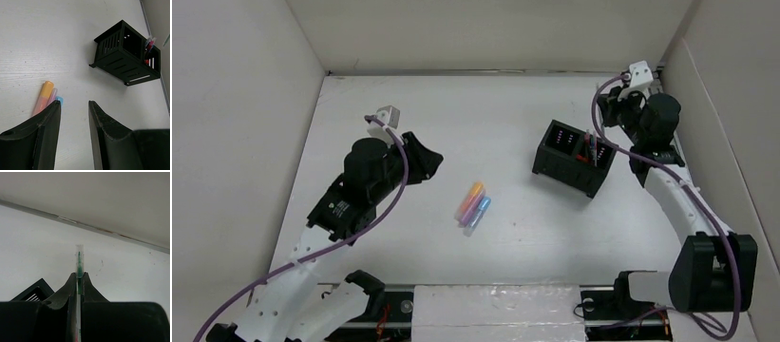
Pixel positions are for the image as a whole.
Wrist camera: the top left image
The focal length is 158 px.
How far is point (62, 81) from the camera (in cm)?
43.8
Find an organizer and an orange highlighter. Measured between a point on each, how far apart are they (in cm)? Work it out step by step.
Organizer: pixel (123, 54), depth ≈ 40.4 cm
Orange highlighter: pixel (43, 97), depth ≈ 38.5 cm
Gap across the image ≈ 22.8 cm
Depth gap = 40.4 - 38.5 = 1.9 cm
Straight-line distance = sqrt(gap across the image^2 + depth gap^2) = sqrt(22.8^2 + 1.9^2) = 22.9 cm
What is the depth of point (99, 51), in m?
0.498
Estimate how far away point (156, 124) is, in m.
0.640
